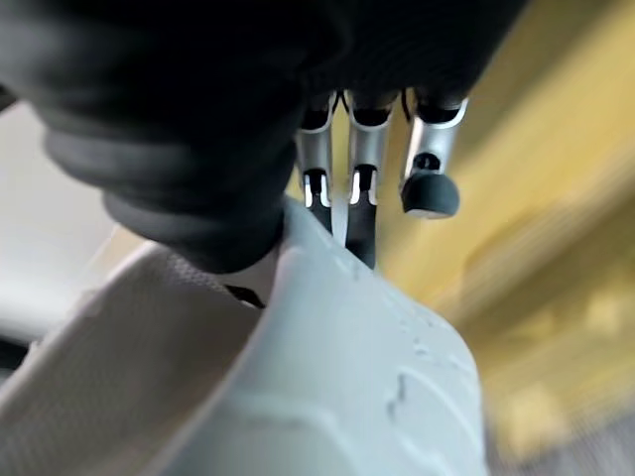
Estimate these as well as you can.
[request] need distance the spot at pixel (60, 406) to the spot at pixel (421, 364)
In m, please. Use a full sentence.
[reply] The spot at pixel (421, 364) lies at a distance from the spot at pixel (60, 406) of about 0.102 m.
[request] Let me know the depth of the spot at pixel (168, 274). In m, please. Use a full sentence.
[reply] The spot at pixel (168, 274) is at a depth of 0.097 m.
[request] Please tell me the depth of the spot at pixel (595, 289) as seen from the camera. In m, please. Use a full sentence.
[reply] Measured from the camera, the spot at pixel (595, 289) is 0.236 m away.
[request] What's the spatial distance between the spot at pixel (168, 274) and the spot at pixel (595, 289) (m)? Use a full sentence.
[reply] The direct distance between the spot at pixel (168, 274) and the spot at pixel (595, 289) works out to 0.301 m.
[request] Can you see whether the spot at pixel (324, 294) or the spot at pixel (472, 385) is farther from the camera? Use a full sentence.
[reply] When the spot at pixel (324, 294) and the spot at pixel (472, 385) are compared by camera distance, the farther is the spot at pixel (472, 385).
